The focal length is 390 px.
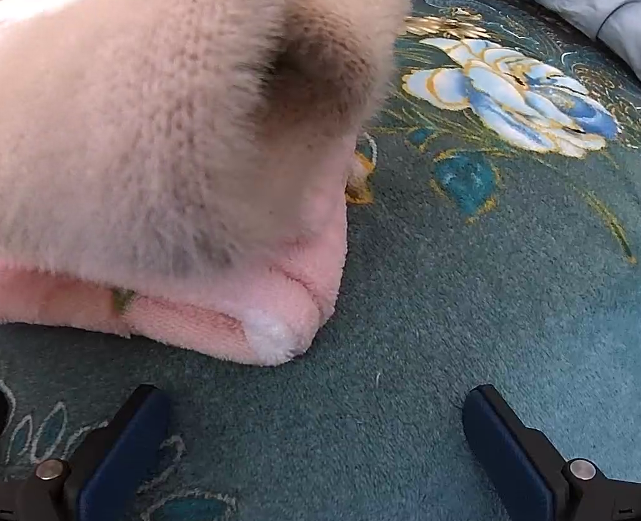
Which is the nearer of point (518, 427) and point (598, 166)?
point (518, 427)

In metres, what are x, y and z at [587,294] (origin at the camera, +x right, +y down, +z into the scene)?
(0.110, 0.012, 0.130)

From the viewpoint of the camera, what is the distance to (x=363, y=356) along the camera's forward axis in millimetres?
115

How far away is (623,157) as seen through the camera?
8.03 inches

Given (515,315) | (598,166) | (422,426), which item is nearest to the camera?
(422,426)

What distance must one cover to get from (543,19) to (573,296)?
545 millimetres

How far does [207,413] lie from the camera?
0.334ft

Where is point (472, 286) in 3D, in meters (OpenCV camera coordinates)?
(0.056, 0.009, 0.134)

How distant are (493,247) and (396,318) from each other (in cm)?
5.7

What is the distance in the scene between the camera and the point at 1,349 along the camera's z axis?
108mm

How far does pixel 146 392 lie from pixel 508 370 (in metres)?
0.11

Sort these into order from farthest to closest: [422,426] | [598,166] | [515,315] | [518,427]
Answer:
1. [598,166]
2. [515,315]
3. [422,426]
4. [518,427]

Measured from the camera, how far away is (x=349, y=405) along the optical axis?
105mm

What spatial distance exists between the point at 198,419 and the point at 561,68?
42.9 centimetres

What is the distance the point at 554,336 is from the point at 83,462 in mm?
148

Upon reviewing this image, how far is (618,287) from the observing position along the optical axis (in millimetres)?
132

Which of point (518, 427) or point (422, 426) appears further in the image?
point (422, 426)

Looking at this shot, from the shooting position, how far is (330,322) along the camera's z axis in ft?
0.41

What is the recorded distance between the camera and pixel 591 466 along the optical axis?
2.39 inches

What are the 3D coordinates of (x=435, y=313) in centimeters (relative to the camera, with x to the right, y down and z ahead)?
(3.9, 1.8, 12.6)

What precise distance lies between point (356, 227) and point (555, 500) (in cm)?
12.0

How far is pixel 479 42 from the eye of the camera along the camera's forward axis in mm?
322

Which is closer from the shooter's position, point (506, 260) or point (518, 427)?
point (518, 427)
